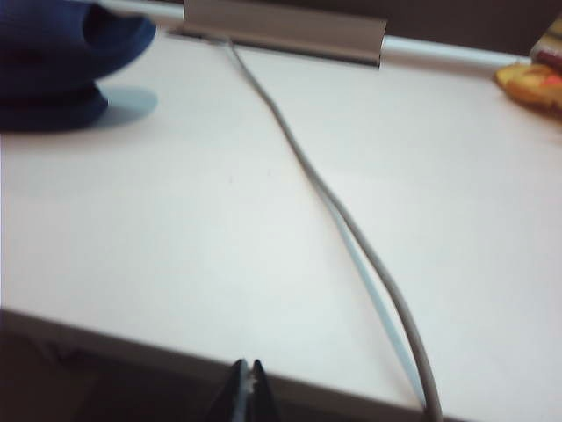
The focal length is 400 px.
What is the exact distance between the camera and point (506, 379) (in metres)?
0.224

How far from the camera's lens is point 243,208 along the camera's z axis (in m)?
0.325

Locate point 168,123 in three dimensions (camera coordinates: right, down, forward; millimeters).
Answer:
(-128, -93, 433)

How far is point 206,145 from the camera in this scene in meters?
0.403

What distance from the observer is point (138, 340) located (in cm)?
22.1

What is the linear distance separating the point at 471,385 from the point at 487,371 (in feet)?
0.052

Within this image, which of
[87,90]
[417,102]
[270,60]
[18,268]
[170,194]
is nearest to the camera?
[18,268]

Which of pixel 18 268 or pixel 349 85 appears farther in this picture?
pixel 349 85

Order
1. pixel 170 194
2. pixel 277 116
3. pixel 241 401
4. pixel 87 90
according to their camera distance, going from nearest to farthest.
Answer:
pixel 241 401 → pixel 170 194 → pixel 87 90 → pixel 277 116

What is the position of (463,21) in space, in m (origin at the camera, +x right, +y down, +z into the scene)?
(0.311, -0.330, 0.705)

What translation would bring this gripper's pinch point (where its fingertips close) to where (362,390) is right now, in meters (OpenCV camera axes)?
(0.049, 0.058, 0.115)

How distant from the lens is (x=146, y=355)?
223 millimetres

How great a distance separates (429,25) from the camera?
719mm

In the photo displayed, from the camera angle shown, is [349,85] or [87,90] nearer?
[87,90]

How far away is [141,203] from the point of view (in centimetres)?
31.9

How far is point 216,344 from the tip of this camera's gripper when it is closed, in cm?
13.7

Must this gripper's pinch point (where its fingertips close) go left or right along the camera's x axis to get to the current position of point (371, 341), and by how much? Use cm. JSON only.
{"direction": "right", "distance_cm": 5.9}

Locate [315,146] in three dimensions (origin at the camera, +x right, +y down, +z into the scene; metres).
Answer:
(0.031, -0.067, 0.423)

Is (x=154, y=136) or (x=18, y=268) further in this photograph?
(x=154, y=136)

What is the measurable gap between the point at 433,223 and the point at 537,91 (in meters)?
0.353

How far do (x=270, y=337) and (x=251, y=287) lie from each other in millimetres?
39

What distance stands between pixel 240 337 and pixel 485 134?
407 mm

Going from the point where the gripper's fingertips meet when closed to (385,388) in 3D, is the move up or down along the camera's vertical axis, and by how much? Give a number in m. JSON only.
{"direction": "down", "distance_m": 0.057}

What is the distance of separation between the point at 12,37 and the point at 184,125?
16.5 centimetres

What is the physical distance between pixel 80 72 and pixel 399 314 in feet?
1.104

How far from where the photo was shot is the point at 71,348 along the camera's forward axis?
233 mm

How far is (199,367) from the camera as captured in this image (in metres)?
0.219
